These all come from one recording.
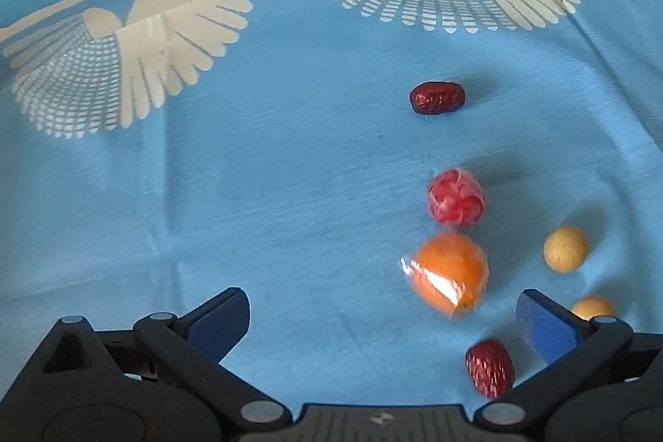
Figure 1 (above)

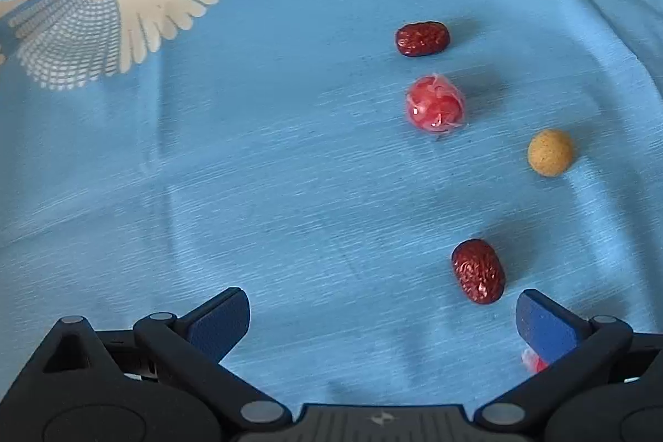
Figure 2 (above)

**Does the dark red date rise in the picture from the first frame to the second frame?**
no

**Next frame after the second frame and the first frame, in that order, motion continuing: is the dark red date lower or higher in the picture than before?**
higher

